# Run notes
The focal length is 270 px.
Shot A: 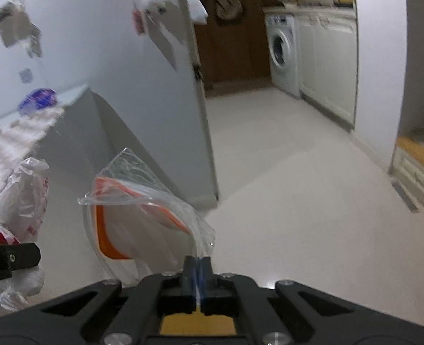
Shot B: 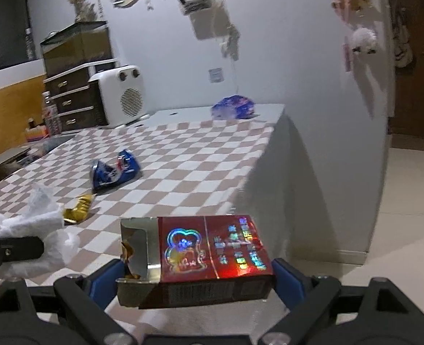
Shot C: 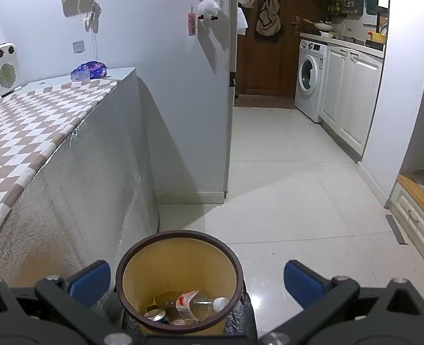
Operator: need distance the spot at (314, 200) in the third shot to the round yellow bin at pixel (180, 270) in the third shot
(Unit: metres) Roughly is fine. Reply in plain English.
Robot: Straight line: 1.1m.
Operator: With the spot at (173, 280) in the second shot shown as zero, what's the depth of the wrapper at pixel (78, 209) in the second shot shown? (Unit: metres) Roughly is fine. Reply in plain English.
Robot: Estimated 0.3m.
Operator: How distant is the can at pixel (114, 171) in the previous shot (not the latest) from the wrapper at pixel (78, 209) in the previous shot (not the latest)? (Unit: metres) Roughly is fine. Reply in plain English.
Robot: approx 0.1m
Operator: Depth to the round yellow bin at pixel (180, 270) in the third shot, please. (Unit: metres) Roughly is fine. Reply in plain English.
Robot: Estimated at 0.6m.
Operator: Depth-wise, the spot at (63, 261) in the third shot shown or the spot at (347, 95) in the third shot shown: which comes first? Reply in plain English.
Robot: Looks like the spot at (63, 261) in the third shot shown.
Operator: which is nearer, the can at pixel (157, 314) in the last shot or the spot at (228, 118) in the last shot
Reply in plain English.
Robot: the can at pixel (157, 314) in the last shot
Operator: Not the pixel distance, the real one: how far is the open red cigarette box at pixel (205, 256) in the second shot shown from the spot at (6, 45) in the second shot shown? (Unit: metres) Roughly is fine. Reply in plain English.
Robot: Around 1.7m, point to point.
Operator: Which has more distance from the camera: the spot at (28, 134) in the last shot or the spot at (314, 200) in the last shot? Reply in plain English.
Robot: The spot at (314, 200) in the last shot, I'd say.
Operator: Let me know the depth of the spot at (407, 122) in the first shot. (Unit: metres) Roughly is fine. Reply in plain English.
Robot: Depth: 1.2m.
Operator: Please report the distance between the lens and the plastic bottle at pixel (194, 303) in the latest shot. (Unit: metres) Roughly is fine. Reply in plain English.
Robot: 0.5m from the camera.
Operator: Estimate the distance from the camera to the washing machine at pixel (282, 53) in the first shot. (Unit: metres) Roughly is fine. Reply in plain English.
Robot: Around 2.4m.
